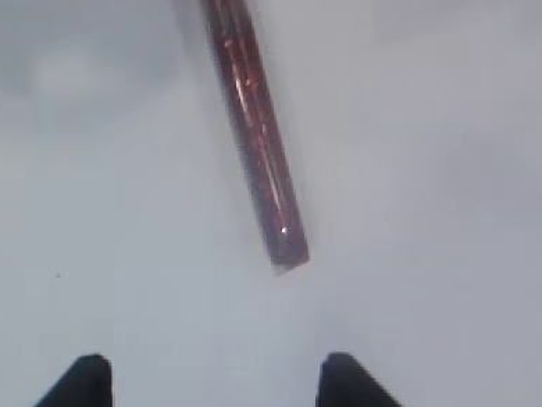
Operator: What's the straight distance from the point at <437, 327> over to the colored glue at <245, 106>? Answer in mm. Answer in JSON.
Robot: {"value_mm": 118}
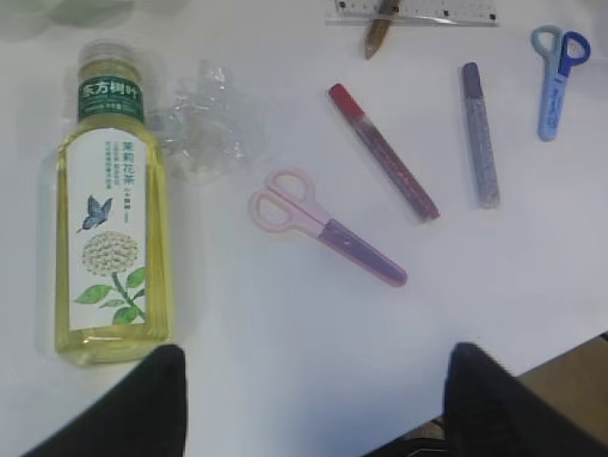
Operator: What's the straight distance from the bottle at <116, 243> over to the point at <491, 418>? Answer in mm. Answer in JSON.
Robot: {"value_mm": 266}
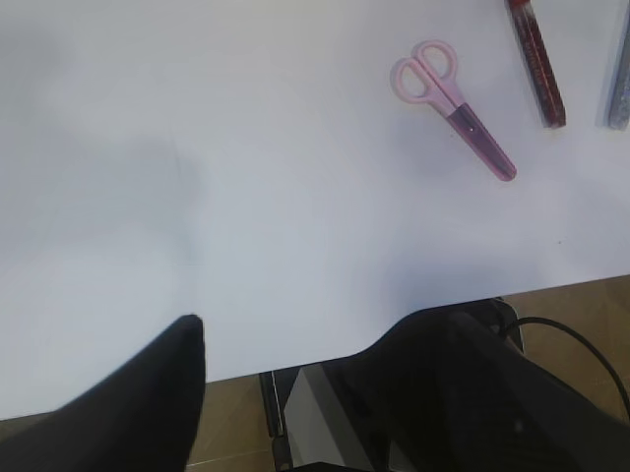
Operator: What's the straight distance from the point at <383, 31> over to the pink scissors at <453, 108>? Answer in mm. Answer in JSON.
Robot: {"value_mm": 79}
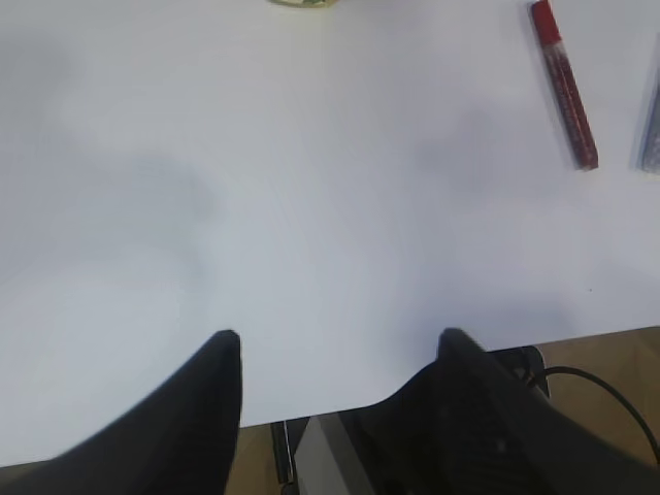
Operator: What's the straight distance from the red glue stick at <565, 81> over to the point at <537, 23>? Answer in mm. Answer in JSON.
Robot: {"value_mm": 49}
